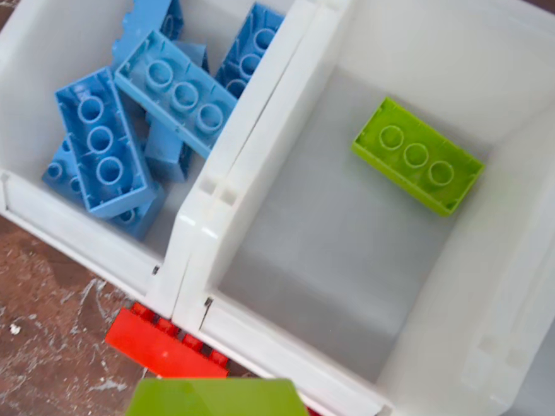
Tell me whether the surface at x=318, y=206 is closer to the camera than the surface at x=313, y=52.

nope

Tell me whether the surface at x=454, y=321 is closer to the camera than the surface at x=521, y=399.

yep

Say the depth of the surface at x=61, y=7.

It's 20.3 cm away.

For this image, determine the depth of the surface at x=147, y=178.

Its depth is about 20.6 cm.

